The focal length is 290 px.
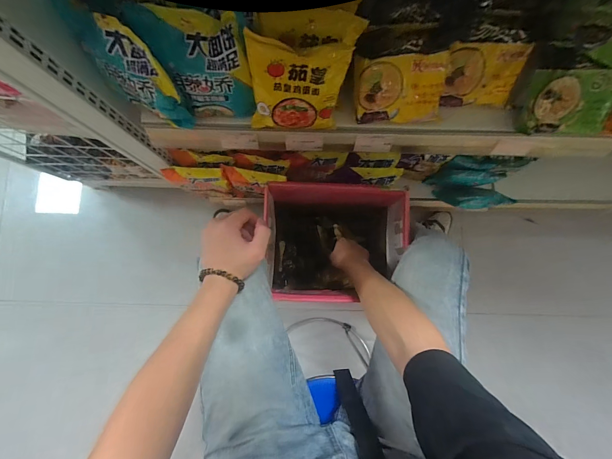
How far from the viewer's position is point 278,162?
0.733 meters

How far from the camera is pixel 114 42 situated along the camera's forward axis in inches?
14.83

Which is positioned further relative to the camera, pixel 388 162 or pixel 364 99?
pixel 388 162

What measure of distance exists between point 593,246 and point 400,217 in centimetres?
121.3

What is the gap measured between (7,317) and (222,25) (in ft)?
3.955

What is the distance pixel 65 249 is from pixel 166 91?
103.7cm

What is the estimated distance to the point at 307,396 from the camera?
503mm

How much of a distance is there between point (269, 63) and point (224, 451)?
53.9cm

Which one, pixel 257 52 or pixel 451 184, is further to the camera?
pixel 451 184

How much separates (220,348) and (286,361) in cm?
11.6

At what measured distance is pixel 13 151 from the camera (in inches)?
27.52

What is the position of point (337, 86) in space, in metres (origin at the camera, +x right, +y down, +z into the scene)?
(0.048, -0.219, 0.442)

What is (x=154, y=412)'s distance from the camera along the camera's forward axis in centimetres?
26.1

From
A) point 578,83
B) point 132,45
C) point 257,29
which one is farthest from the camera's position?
point 578,83

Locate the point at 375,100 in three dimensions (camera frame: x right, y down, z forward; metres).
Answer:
(0.115, -0.213, 0.478)

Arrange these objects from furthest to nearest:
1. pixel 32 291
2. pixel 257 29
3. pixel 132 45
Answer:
pixel 32 291
pixel 257 29
pixel 132 45

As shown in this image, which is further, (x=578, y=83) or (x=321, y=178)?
(x=321, y=178)

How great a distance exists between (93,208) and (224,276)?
3.303 ft

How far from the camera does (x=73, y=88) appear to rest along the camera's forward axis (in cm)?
42.7

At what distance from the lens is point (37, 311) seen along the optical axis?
3.438 feet

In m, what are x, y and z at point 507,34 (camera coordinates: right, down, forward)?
(0.306, -0.296, 0.439)

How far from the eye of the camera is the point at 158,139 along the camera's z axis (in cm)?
55.8

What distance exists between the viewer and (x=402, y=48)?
0.434 m
